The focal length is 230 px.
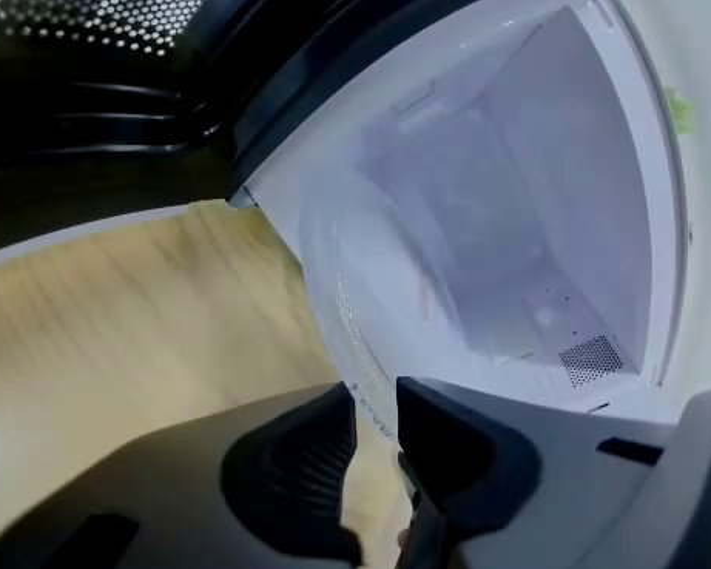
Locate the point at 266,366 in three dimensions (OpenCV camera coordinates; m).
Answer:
(-0.053, 0.048, 0.131)

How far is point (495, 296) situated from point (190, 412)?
377 mm

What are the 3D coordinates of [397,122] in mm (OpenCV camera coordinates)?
(49, -199, 244)

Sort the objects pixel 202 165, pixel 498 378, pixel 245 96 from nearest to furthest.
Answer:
1. pixel 245 96
2. pixel 202 165
3. pixel 498 378

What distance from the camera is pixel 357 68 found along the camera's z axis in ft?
0.248

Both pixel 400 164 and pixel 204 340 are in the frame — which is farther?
pixel 400 164

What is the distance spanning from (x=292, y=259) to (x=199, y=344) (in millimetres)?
88

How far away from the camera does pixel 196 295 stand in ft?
0.364

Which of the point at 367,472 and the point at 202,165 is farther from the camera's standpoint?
the point at 367,472

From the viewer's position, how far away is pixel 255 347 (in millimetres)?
130

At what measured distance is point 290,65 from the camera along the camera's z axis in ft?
0.212

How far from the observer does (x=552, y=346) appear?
0.681 ft

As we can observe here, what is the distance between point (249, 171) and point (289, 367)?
11.9cm

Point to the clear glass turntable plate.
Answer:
(343, 292)

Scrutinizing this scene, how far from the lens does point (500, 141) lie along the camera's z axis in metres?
0.260

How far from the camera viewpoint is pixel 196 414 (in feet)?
0.305

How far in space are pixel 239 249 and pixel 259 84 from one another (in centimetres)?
9.7

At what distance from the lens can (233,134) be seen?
8.7 cm
